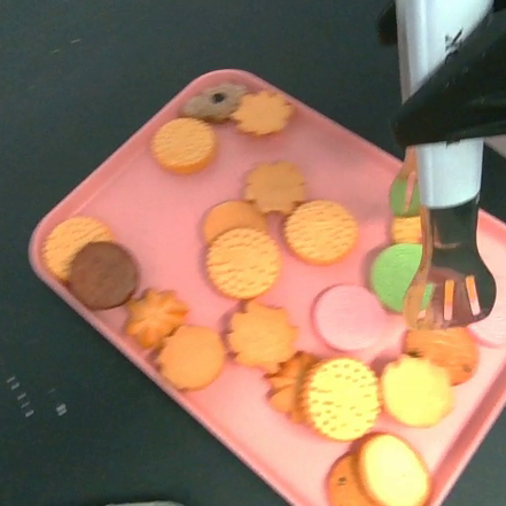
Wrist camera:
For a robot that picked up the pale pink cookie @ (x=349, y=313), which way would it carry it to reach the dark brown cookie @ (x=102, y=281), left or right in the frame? Left.
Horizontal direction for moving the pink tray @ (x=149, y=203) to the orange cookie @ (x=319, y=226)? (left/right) Right.
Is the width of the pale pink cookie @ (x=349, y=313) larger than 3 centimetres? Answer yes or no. Yes.
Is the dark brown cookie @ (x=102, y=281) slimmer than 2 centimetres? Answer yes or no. No.
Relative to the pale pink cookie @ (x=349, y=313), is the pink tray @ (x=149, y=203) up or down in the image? Up.
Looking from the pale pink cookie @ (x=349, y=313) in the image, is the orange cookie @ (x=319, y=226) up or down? Up.
